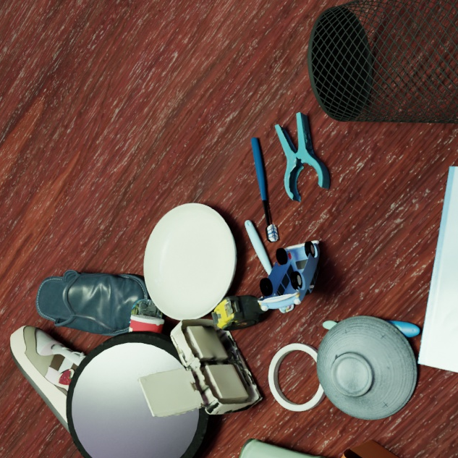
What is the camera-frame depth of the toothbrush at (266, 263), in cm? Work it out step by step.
Opposite edges: (244, 222), (295, 304)
Physical size parallel to the image plane ≈ 14.1 cm
Apparent size = √((295 - 244)² + (304 - 222)²) = 97 px
Focal length ≈ 660 px
Distance from the camera = focal length · physical size / apparent size = 660 · 14.1 / 97 = 95.9 cm
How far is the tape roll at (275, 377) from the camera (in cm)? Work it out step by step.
Opposite edges: (296, 342), (296, 412)
Physical size parallel to the image plane ≈ 9.7 cm
Apparent size = 412 - 342 = 70 px
Distance from the camera = focal length · physical size / apparent size = 660 · 9.7 / 70 = 91.5 cm
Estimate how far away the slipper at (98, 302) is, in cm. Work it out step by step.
Opposite edges: (38, 290), (148, 297)
Physical size parallel to the image plane ≈ 18.9 cm
Apparent size = √((148 - 38)² + (297 - 290)²) = 110 px
Distance from the camera = focal length · physical size / apparent size = 660 · 18.9 / 110 = 113.4 cm
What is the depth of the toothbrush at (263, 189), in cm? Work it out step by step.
Opposite edges: (255, 137), (273, 242)
Physical size parallel to the image plane ≈ 15.9 cm
Apparent size = √((273 - 255)² + (242 - 137)²) = 107 px
Distance from the camera = focal length · physical size / apparent size = 660 · 15.9 / 107 = 98.1 cm
